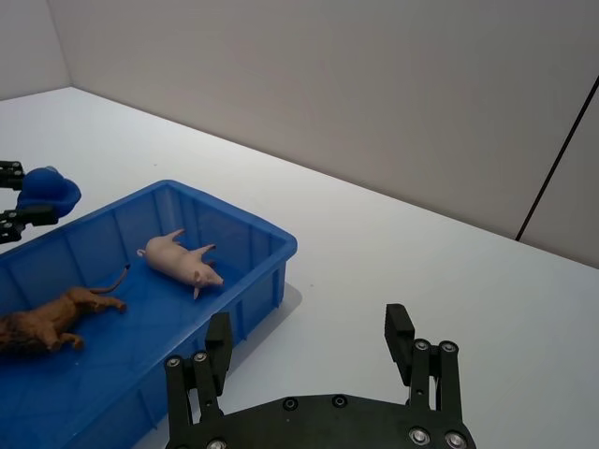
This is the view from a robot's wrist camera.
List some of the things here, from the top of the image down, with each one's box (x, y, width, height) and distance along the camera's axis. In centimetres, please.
1. blue plastic bin: [0, 181, 297, 268]; 20.6 cm
2. pink toy pig: [137, 229, 87, 70]; 36.3 cm
3. brown toy lion: [0, 265, 129, 90]; 28.2 cm

